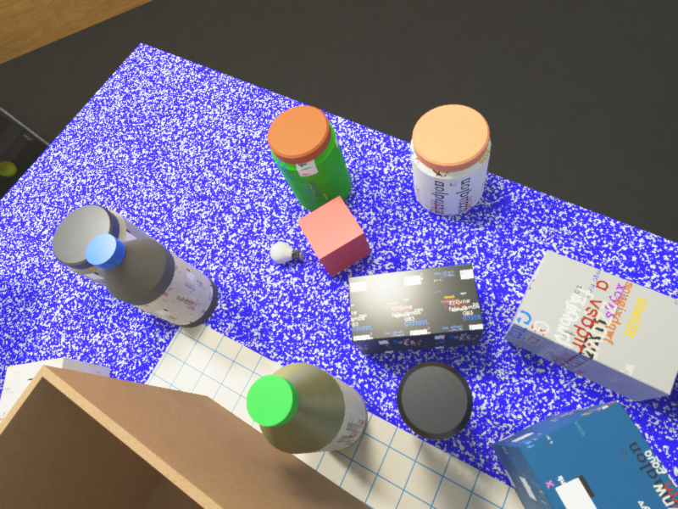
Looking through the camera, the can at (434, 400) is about 302 millimeters away.
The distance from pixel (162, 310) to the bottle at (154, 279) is 50 millimeters.
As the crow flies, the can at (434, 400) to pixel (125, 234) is 366 millimeters.
